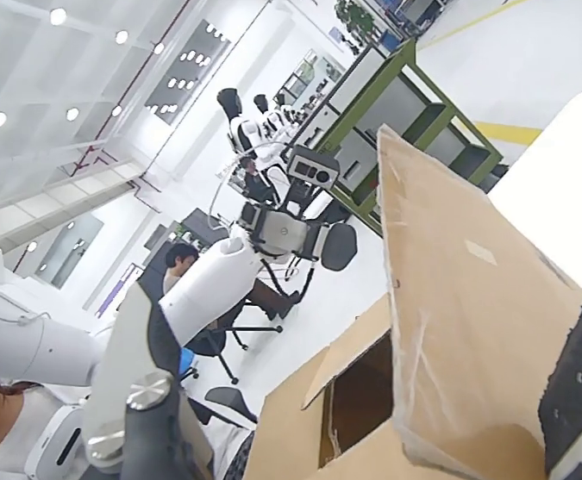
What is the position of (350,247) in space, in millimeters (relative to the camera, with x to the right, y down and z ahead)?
(67, 10, 495)

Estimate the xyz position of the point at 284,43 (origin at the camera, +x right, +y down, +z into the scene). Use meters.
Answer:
(-0.121, -2.979, 6.493)

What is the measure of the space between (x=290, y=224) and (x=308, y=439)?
0.26 m

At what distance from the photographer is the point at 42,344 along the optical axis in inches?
23.95

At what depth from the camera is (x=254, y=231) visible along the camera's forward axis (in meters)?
0.51

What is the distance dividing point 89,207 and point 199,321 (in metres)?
6.27

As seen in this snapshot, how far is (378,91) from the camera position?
1750 mm

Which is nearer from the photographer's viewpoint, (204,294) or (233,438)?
(204,294)

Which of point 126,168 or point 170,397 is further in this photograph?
point 126,168

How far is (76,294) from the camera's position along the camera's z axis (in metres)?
6.13

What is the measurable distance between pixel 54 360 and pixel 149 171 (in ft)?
21.03

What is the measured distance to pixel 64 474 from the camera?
84.8 centimetres

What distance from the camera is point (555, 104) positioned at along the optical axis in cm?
190.2

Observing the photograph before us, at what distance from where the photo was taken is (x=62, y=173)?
263.62 inches

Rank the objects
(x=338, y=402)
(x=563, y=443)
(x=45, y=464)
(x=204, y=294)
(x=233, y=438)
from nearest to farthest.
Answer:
1. (x=563, y=443)
2. (x=338, y=402)
3. (x=204, y=294)
4. (x=45, y=464)
5. (x=233, y=438)

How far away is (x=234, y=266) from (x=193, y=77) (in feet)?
21.83

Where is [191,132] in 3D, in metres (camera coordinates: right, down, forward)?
(-1.479, -1.589, 6.571)

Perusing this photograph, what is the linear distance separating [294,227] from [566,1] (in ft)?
10.53

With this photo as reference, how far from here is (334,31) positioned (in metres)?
6.32

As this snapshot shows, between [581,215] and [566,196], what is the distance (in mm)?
56

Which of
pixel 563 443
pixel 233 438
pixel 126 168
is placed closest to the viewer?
pixel 563 443

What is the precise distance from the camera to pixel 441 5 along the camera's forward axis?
215.22 inches

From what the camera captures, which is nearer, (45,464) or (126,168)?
(45,464)
